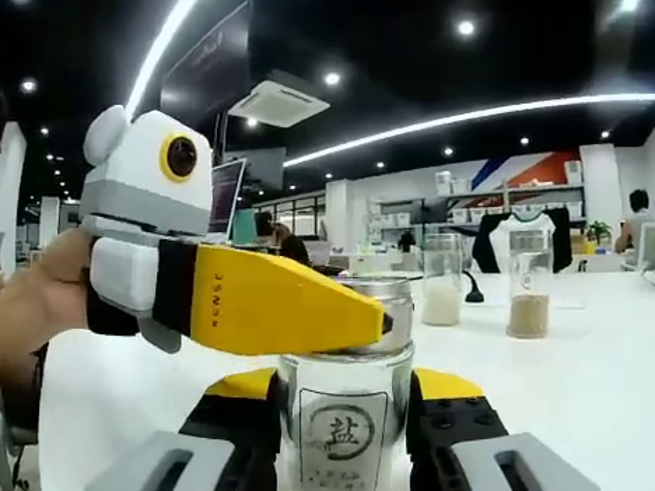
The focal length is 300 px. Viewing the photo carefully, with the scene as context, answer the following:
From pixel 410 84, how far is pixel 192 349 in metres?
3.787

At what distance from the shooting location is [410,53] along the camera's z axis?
2.594m

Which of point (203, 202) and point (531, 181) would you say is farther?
point (531, 181)

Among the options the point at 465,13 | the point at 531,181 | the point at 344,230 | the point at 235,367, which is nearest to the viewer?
the point at 235,367

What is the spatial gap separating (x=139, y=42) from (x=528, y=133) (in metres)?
5.731

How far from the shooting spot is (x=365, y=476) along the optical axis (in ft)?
0.250

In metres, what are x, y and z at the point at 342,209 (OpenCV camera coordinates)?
(0.282, -0.707, 5.721)

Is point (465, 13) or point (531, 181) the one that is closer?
point (465, 13)

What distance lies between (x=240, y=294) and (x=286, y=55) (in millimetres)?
3321

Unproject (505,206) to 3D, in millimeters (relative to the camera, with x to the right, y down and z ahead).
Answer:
(2928, -639, 4214)

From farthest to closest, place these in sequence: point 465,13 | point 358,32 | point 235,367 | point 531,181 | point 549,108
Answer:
1. point 531,181
2. point 549,108
3. point 358,32
4. point 465,13
5. point 235,367

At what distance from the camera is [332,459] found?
7.6 cm

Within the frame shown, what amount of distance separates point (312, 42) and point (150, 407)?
123.98 inches

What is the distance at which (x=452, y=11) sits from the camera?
1.853 m

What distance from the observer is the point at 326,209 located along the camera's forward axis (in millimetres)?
5747

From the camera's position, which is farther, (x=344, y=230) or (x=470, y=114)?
(x=344, y=230)

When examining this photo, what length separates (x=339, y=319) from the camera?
2.49 inches

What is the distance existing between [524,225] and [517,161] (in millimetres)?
4472

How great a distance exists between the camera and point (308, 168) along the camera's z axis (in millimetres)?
5745

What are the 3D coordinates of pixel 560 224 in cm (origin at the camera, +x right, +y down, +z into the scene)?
(87.2, -7.5, 85.8)

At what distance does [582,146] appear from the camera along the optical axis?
3282 mm

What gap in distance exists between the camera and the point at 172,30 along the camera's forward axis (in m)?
1.648

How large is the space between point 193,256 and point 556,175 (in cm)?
548.4
